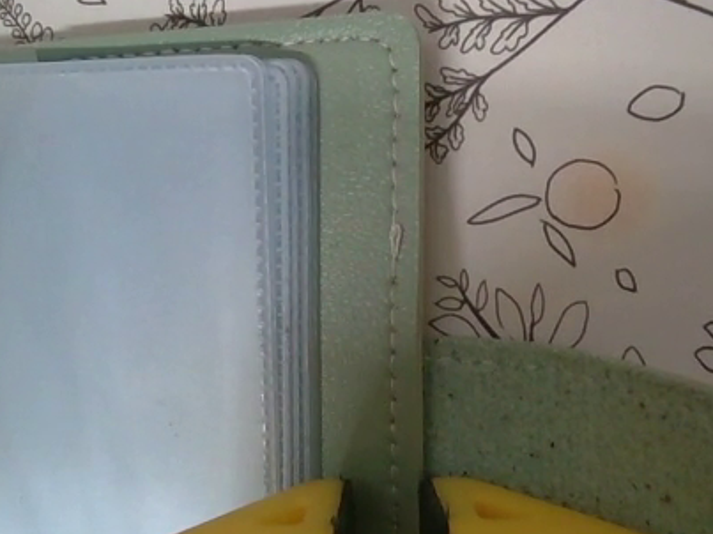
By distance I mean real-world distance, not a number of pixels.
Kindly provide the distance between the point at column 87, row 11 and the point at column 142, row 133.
Approx. 2.8 cm

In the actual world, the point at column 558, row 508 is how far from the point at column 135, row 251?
Approx. 6.2 cm

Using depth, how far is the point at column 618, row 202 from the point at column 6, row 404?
Approx. 8.9 cm

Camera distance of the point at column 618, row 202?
Approx. 8.3 cm

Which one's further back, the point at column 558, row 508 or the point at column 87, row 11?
The point at column 87, row 11

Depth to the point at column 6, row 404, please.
Approx. 10.1 cm

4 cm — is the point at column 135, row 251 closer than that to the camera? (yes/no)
No

